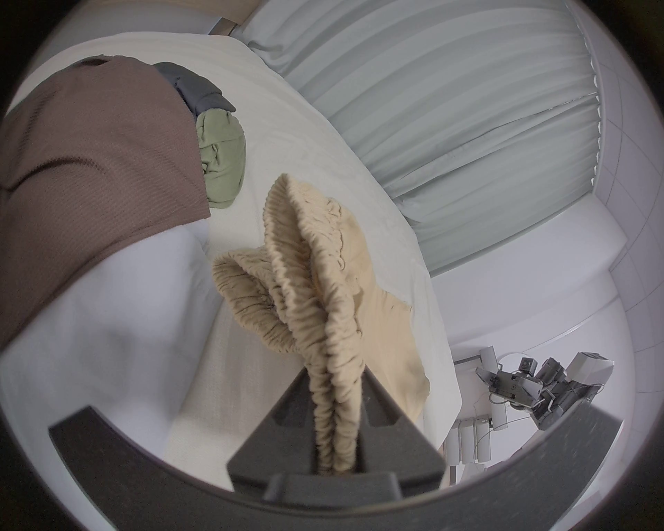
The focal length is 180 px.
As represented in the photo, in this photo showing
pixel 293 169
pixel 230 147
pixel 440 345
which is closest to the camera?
pixel 230 147

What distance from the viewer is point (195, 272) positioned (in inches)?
4.47

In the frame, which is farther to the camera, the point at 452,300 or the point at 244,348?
the point at 452,300

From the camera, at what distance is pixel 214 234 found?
0.16 m

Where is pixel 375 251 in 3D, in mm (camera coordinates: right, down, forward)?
(118, -41, 483)

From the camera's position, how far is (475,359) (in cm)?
165.7

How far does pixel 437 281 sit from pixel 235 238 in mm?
2374

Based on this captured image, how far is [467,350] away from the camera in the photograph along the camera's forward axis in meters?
1.79

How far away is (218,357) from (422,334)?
23.25 inches

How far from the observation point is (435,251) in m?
1.78

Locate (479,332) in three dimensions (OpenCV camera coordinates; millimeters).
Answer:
(1739, 779, 1669)

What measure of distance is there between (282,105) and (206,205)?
528 millimetres

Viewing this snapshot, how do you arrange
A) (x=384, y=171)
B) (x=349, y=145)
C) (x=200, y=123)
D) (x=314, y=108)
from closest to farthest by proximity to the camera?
(x=200, y=123) → (x=314, y=108) → (x=349, y=145) → (x=384, y=171)

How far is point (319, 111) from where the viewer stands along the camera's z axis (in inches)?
32.89

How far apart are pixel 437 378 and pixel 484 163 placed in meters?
1.45

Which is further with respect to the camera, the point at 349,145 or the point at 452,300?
the point at 452,300

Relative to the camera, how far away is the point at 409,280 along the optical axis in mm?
663

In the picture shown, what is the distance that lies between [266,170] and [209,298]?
22.5 cm

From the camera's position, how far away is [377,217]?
0.67m

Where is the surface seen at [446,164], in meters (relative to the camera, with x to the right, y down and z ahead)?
(0.802, -0.711, 1.012)

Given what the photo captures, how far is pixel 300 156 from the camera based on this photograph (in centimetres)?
37.1

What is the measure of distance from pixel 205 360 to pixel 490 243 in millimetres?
2400

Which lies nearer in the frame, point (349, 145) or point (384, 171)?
point (349, 145)
